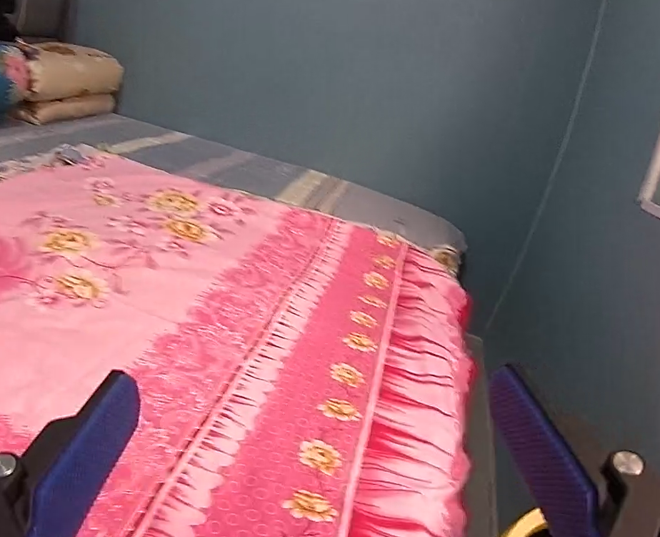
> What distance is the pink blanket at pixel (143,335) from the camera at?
That's 60.0 cm.
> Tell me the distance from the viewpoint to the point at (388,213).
Somewhere near 161.7 cm.
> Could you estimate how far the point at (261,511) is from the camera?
About 39.5 cm.
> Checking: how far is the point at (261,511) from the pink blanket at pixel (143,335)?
That's roughly 32.5 cm.
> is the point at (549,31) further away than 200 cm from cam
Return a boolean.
False
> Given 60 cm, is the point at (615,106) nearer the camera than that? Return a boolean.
False
